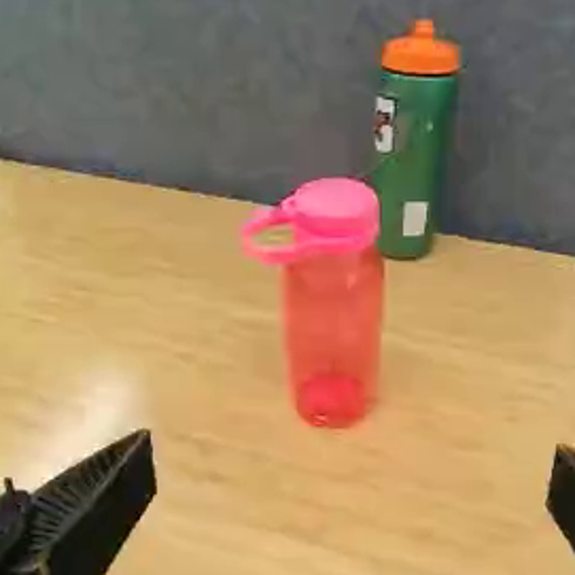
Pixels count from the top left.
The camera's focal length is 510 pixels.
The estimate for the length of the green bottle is 0.22 meters.
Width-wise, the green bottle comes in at 0.07 meters.
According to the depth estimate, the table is 0.42 meters from the camera.
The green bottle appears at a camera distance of 0.48 meters.
